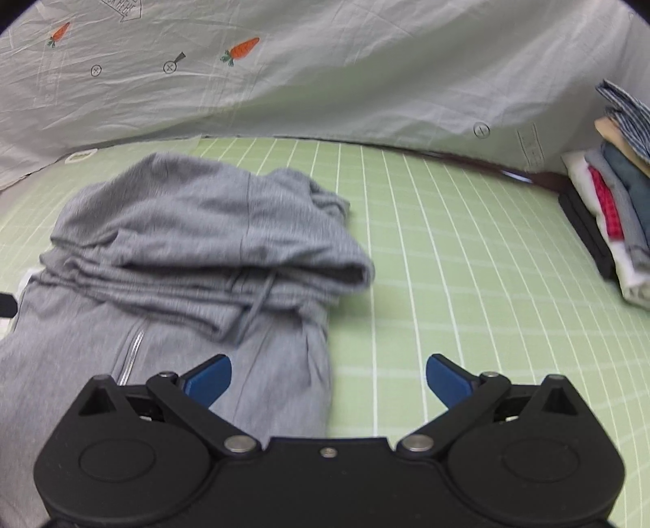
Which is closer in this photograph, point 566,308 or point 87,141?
point 566,308

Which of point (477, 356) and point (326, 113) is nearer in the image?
point (477, 356)

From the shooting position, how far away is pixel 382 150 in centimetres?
51.4

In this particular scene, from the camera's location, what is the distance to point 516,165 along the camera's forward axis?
1.551 ft

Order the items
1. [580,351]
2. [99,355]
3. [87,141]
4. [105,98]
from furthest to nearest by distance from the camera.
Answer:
[87,141] > [105,98] > [580,351] > [99,355]

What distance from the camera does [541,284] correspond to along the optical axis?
31.5 cm

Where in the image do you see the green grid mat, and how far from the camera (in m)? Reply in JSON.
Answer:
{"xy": [467, 284], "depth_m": 0.300}

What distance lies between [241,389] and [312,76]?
1.554 ft

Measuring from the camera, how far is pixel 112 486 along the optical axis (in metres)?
0.034

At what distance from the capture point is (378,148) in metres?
0.519

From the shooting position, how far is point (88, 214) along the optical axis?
223 mm

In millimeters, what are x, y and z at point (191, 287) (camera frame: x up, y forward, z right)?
(-5, 230, -114)

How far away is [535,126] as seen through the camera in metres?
0.401

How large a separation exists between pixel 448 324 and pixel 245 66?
50.6 cm

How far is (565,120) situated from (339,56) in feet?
1.401

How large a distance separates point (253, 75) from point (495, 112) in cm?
41.9

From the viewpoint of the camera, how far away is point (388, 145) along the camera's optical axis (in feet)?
1.673

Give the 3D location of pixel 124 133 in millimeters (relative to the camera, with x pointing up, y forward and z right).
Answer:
(313, 472, -435)
